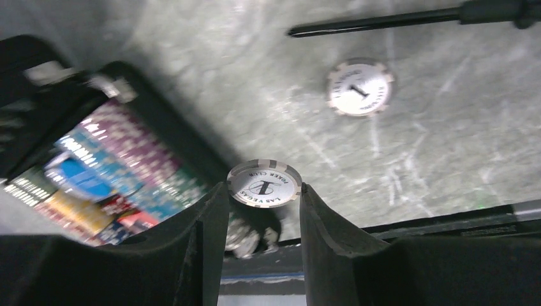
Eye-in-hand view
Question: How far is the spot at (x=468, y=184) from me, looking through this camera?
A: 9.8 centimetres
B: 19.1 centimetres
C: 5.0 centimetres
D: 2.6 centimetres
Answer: B

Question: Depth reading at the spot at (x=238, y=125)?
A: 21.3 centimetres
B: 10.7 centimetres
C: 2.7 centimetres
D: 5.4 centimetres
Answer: A

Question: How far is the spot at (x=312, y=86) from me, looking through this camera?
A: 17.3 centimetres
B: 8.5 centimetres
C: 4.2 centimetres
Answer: A

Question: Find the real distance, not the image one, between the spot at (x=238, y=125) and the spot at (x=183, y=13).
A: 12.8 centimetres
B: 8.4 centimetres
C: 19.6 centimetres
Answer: B

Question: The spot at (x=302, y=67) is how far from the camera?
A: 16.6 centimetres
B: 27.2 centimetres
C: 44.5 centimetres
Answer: A

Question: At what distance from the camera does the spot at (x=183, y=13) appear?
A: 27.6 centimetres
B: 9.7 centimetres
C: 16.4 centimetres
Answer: C

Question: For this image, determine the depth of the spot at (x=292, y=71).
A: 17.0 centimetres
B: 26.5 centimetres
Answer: A

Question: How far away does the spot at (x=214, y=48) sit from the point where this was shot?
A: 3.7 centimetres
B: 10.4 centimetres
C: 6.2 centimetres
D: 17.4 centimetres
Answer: D

